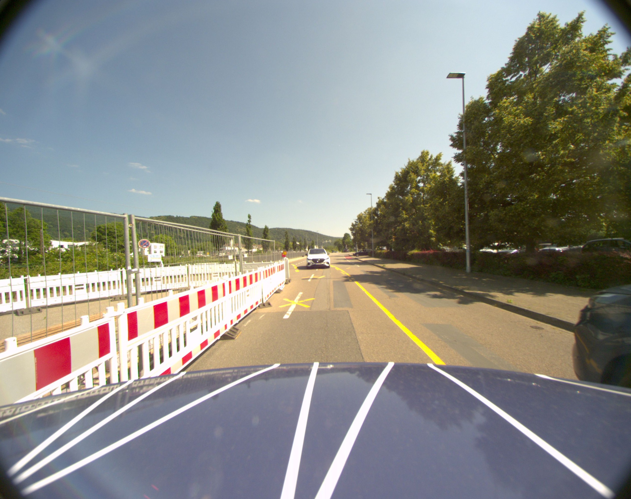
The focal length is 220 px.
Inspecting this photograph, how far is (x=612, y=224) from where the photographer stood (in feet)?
25.5

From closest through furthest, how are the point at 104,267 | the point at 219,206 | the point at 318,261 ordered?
the point at 104,267
the point at 318,261
the point at 219,206

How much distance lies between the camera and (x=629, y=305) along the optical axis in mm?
5395

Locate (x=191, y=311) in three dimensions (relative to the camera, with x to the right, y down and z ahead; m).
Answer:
(-1.72, 0.82, 3.05)

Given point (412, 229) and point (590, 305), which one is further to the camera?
point (412, 229)

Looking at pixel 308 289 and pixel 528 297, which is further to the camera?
pixel 308 289

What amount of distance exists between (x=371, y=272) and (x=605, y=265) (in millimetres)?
10128

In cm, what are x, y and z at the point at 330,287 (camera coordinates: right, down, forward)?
(59, 155, 968)

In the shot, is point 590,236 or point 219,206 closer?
point 590,236

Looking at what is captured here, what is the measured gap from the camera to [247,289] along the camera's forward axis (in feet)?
17.7

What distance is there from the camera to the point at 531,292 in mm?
7103

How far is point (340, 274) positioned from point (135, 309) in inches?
410

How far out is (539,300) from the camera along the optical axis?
6.33 meters

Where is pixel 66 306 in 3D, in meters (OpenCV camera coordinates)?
(-8.33, 1.80, 7.36)

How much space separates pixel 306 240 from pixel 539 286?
6234 cm

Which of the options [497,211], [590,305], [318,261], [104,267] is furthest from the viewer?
[318,261]

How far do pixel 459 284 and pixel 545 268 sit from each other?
8.68 feet

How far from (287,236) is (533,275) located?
1661 inches

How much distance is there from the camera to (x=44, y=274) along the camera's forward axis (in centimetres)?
1101

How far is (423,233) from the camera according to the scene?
20.4 metres

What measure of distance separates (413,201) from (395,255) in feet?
19.2

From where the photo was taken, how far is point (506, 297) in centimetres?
688

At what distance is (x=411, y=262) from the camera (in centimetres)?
1976
